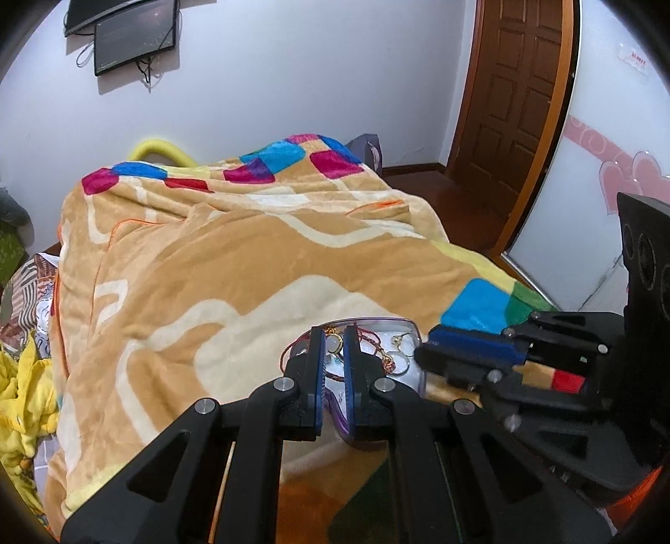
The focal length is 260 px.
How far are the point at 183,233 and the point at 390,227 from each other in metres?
0.281

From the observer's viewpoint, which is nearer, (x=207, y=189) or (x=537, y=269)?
(x=207, y=189)

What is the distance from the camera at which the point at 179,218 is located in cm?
37.9

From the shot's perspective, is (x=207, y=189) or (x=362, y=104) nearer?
(x=207, y=189)

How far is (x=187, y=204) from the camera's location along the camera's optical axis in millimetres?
405

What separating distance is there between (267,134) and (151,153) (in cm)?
59.9

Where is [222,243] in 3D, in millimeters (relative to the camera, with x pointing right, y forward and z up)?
(-116, 248, 27)

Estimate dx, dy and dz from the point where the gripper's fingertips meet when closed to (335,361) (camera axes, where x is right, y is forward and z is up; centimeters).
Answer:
(0.0, 3.6, -2.7)

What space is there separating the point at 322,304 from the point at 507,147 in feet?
5.977

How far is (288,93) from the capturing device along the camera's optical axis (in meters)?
1.060

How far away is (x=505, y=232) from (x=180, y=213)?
123.2 cm

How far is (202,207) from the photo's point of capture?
331 mm

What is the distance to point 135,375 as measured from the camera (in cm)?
15.0

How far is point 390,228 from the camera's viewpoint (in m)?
0.361

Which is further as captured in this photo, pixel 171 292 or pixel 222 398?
pixel 171 292

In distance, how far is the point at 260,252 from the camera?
0.251 meters

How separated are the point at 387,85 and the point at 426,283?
1523 millimetres

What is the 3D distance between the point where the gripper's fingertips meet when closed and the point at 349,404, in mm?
58

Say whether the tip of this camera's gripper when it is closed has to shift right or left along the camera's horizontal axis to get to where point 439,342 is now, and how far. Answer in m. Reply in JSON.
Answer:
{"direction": "right", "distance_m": 0.058}

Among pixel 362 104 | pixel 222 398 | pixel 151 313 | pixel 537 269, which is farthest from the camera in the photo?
pixel 362 104

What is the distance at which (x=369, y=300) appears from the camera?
0.243m

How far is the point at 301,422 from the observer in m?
0.067

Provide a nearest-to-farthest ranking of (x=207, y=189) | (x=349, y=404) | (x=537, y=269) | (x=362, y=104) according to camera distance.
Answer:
(x=349, y=404) < (x=207, y=189) < (x=537, y=269) < (x=362, y=104)

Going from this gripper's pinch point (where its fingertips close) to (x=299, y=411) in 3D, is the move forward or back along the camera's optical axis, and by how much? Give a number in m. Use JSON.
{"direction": "back", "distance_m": 0.061}

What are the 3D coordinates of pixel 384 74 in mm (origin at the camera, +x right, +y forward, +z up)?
(287, 1186, 1161)

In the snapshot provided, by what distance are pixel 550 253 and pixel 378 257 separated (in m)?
1.053

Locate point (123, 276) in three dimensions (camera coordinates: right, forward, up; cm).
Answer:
(-29.2, 26.5, -1.0)
